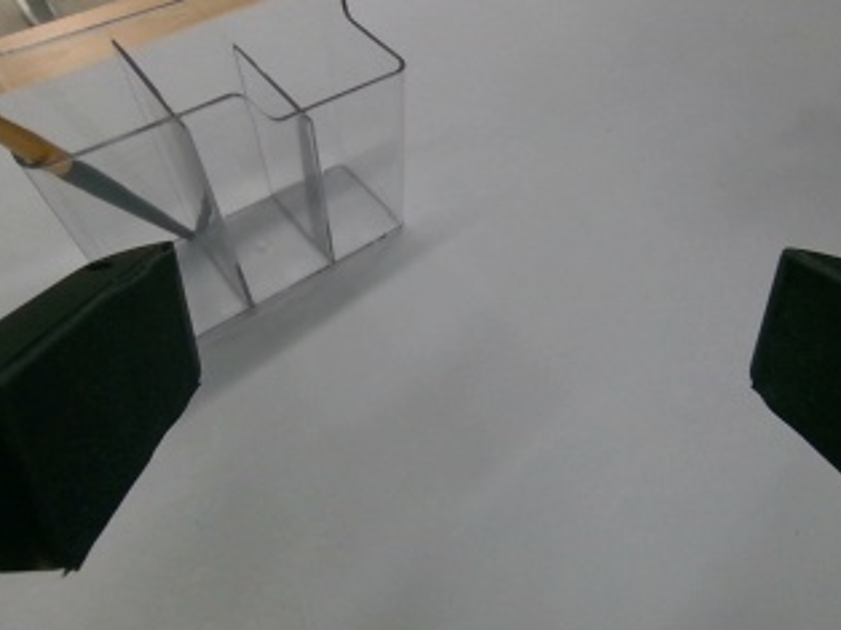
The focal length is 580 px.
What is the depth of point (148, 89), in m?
0.195
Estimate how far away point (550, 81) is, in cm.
35.6
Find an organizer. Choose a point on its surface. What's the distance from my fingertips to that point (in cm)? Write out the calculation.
Where the fingertips would meet: at (467, 296), depth: about 10.8 cm
Organizer: at (231, 116), depth: about 17.8 cm
Forward = object depth - fingertip depth = 17.8 - 10.8 = 7.0 cm
Right of the fingertips: about -6.9 cm
Down from the fingertips: about -5.8 cm
Distance = sqrt(forward^2 + right^2 + down^2) = sqrt(7.0^2 + (-6.9)^2 + (-5.8)^2) = 11.4 cm
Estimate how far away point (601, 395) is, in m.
0.236
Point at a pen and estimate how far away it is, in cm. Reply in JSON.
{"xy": [25, 143], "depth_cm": 14.7}
